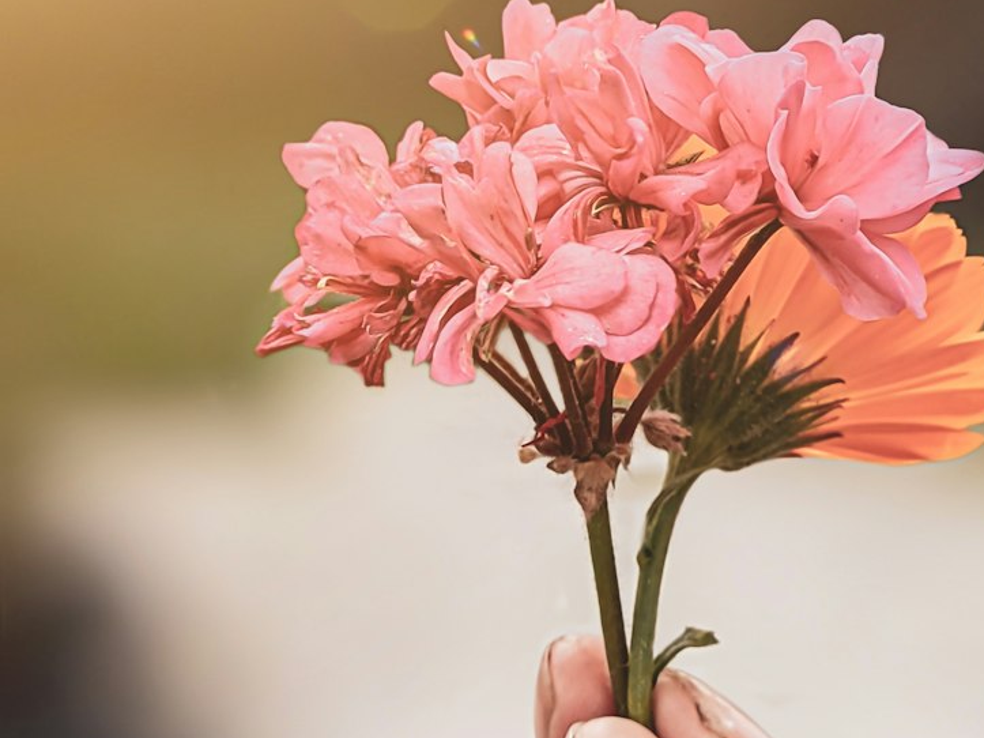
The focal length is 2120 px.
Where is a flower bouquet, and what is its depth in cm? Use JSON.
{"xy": [662, 266], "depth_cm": 20.6}
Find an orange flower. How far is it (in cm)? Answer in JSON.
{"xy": [890, 354], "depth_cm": 23.8}
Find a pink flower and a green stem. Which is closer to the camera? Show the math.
Pink flower: pixel (811, 155), depth ≈ 20.6 cm
Green stem: pixel (652, 592), depth ≈ 22.9 cm
Comparison: 20.6 < 22.9
Closer to the camera: pink flower
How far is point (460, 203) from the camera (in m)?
0.205
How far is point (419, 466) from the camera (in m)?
0.275
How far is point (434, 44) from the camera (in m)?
0.282
